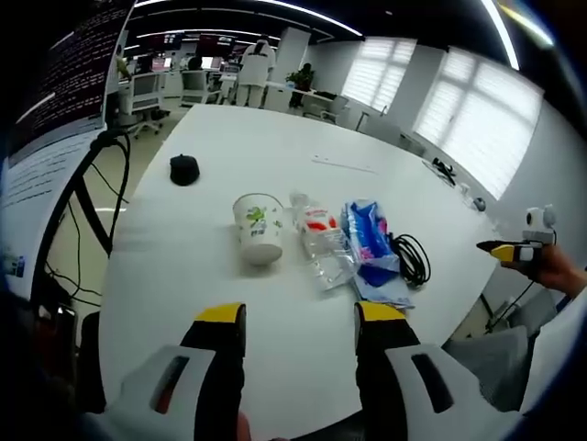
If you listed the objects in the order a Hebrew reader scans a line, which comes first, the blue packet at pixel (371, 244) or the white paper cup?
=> the blue packet
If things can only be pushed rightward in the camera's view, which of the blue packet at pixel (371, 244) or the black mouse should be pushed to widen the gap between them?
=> the blue packet
